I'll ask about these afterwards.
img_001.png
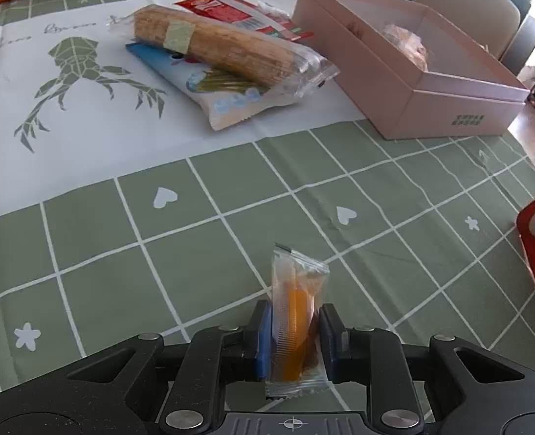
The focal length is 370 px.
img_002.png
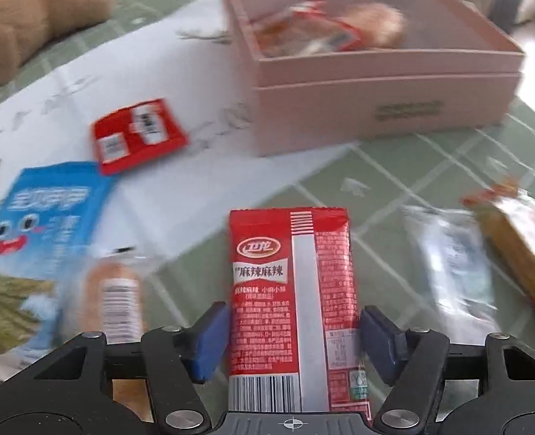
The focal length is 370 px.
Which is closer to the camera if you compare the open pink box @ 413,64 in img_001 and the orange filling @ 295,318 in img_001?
the orange filling
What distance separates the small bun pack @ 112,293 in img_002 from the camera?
0.146 meters
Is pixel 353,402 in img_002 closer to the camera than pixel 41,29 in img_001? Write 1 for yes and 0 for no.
1
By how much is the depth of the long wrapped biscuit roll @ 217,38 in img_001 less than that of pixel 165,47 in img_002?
0.079 meters
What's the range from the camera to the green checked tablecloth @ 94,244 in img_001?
0.176 meters
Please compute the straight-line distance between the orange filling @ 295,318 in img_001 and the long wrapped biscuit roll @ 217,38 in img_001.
0.214 meters
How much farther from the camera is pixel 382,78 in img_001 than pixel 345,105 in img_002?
0.065 meters
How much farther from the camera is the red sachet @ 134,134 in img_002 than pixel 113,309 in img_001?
0.080 meters
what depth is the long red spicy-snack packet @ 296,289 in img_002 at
0.154 meters
